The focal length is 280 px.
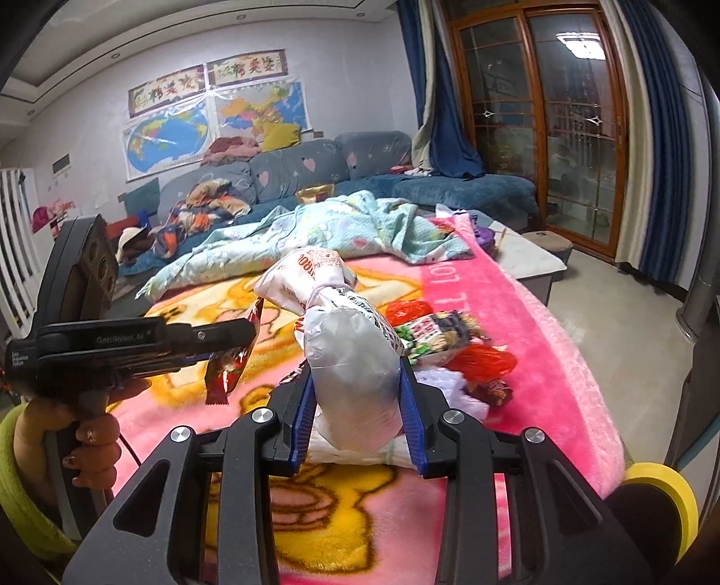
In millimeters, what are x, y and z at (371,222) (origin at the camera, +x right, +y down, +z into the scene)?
(31, -163, 602)

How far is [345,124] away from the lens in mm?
2787

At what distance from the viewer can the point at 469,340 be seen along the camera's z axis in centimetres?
19.4

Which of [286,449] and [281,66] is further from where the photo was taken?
[281,66]

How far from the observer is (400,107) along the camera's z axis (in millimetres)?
2783

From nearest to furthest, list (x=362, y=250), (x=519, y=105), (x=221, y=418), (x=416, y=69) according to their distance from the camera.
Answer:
(x=221, y=418) < (x=362, y=250) < (x=519, y=105) < (x=416, y=69)

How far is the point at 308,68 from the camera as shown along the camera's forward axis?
7.573 ft

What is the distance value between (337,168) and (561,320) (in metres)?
2.414

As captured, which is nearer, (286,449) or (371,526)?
(286,449)

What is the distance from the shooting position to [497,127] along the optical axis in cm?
205.1

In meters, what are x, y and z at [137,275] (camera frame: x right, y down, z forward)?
(-1.603, -0.143, 1.525)

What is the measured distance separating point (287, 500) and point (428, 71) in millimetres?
2969

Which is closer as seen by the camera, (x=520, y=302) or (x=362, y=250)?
(x=520, y=302)

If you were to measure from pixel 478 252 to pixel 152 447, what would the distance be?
0.656 meters

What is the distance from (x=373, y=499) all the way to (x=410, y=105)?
3483 mm

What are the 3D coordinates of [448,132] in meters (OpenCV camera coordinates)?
(0.864, -1.555, 2.216)

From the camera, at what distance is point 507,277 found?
1.476 feet

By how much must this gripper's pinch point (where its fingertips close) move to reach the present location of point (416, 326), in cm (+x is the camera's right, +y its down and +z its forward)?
(4.7, -1.1, 9.7)

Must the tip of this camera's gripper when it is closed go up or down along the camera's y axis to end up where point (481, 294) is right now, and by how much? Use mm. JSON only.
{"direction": "up", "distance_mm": 39}

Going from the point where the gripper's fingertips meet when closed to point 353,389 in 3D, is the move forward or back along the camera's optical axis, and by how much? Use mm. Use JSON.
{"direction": "back", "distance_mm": 31}

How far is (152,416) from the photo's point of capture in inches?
10.37

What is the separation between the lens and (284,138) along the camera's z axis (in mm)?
2482

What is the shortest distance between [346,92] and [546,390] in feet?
11.385

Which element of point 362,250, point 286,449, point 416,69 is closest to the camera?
point 286,449

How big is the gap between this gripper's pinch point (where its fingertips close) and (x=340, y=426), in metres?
0.031

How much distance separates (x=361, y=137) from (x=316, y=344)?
315.1 cm

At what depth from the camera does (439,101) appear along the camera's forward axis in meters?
2.095
